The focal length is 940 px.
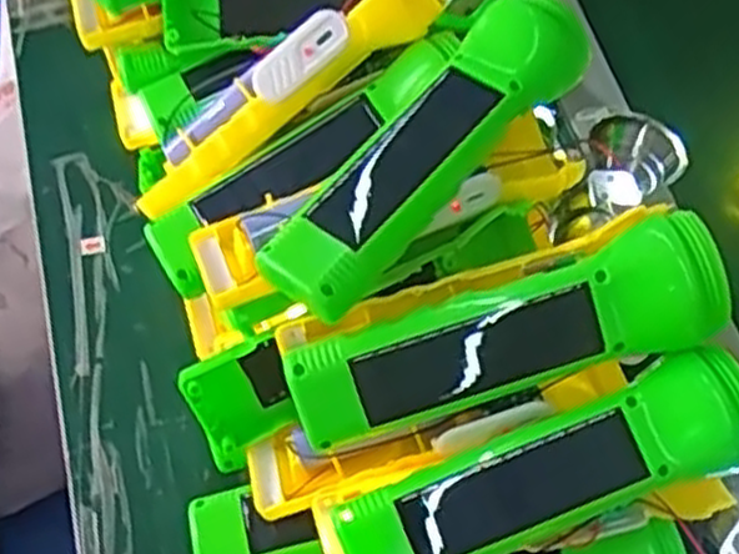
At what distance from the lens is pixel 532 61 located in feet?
1.281

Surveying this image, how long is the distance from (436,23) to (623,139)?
0.319 ft

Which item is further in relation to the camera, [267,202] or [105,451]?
[105,451]

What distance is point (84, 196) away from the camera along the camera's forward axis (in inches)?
20.17

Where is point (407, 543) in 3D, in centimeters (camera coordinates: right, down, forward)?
(1.4, 10.0, 34.6)

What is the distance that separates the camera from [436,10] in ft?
1.395

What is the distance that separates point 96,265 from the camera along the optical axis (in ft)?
1.621

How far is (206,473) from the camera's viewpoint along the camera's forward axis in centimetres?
43.2

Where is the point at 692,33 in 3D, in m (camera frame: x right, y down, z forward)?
(0.235, -0.176, 0.704)

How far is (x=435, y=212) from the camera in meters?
0.375

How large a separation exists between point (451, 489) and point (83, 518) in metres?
0.179

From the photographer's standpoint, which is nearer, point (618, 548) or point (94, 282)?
point (618, 548)

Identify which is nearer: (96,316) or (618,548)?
(618,548)

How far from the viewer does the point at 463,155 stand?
1.225ft

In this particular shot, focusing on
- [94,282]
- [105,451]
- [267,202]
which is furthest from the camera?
[94,282]

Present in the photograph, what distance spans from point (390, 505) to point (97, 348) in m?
0.192

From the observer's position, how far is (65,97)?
532 millimetres

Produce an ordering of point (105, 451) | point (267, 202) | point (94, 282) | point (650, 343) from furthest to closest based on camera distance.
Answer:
point (94, 282) > point (105, 451) > point (267, 202) > point (650, 343)

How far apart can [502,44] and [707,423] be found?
0.174 metres

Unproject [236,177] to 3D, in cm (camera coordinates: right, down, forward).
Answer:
(-6.0, -4.4, 43.1)

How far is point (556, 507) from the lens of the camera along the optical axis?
344mm

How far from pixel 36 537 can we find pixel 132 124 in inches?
31.64

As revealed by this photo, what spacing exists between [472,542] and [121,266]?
0.247m
